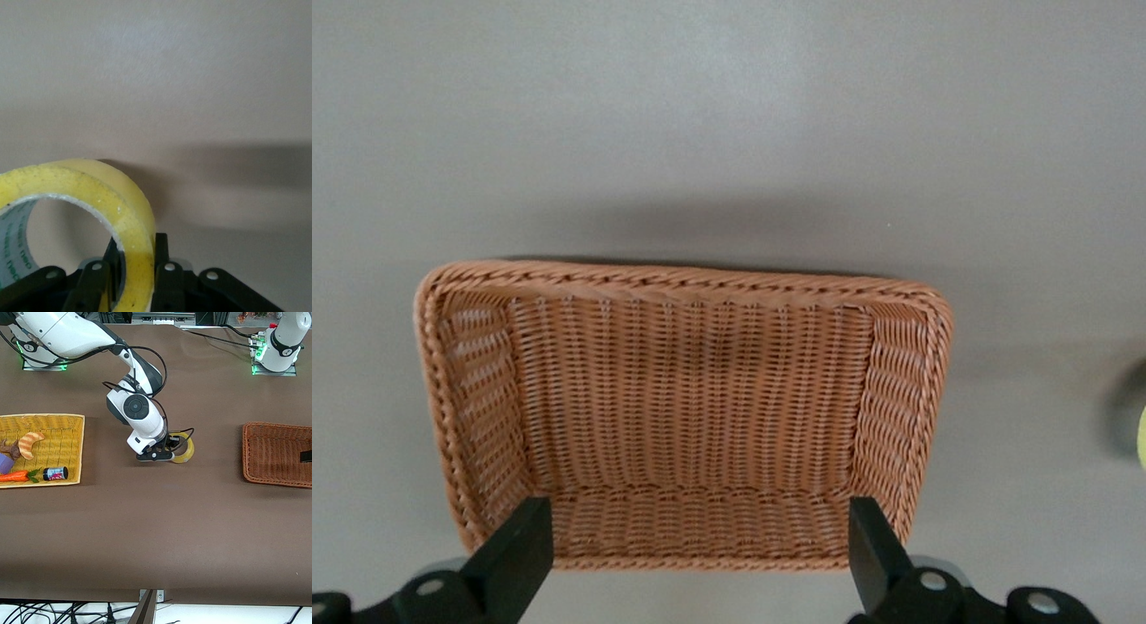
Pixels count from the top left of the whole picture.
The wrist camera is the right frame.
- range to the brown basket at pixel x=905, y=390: 36.8 centimetres
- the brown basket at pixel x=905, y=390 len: 34.1 centimetres
